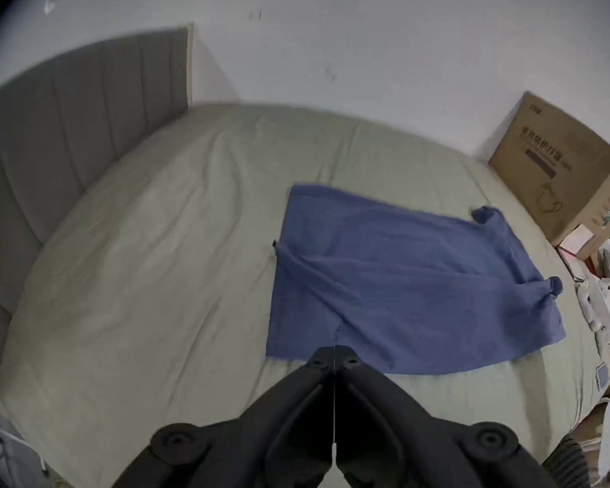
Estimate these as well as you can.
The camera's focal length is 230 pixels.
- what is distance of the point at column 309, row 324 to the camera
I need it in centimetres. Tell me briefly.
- Estimated at 25.4 centimeters.
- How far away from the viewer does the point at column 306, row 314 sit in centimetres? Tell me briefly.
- Estimated at 26.3 centimeters.
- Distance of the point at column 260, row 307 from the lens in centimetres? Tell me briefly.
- Somewhere near 26.1 centimeters.
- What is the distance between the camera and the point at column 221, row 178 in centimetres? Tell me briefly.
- 42.5 centimeters or so.
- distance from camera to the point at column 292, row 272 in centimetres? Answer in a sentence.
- It's about 30.0 centimeters away.
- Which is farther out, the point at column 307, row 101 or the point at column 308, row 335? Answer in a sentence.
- The point at column 307, row 101 is the more distant one.
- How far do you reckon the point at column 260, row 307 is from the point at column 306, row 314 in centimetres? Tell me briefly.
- approx 5.6 centimeters
